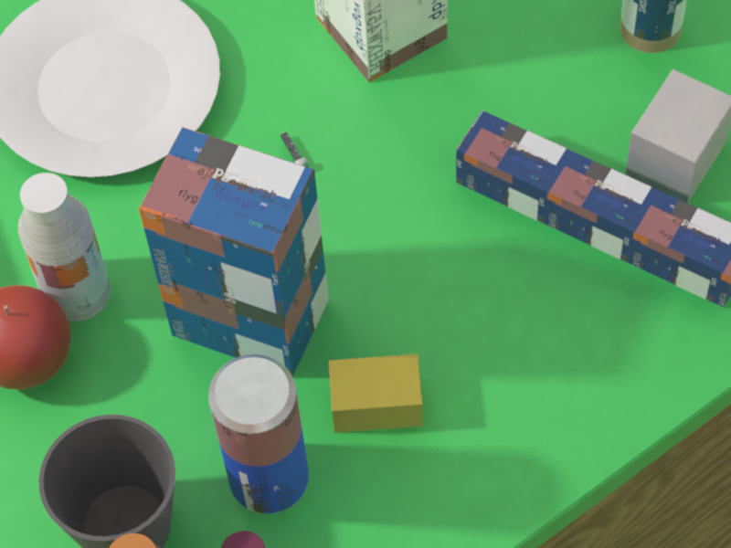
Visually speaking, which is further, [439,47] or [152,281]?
[439,47]

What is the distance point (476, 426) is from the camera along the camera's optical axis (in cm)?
132.2

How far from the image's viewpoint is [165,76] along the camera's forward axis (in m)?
1.466

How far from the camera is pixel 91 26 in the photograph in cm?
148.8

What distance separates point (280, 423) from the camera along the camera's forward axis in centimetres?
118.5

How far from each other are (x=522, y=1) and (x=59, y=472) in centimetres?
51.5

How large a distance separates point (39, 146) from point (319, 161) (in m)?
0.202

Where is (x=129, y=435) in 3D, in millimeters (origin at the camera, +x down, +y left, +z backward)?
(102, 150, -1257)

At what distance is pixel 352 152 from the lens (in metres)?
1.432

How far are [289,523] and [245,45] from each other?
0.387 meters

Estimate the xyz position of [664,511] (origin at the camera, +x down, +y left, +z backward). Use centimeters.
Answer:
(25.4, -32.1, -212.0)

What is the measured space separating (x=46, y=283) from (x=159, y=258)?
107mm

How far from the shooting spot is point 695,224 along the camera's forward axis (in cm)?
134.0

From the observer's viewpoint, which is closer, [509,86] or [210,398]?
[210,398]

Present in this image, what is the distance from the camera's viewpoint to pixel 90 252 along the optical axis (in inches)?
51.82

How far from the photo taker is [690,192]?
138.9cm

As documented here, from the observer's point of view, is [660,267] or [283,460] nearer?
[283,460]

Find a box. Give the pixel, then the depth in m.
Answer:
(237,248), 1.210 m
